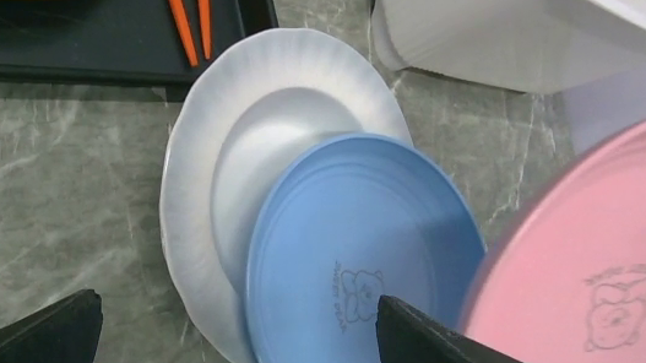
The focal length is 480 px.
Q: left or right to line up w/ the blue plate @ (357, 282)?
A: Should be right.
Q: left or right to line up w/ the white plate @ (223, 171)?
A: Should be left.
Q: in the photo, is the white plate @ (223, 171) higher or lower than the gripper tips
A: In the photo, the white plate @ (223, 171) appears higher than the gripper tips.
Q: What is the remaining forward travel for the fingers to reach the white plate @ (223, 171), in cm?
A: 12.1 centimetres forward.
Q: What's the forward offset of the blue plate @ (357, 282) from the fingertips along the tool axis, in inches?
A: 3.9 inches forward.
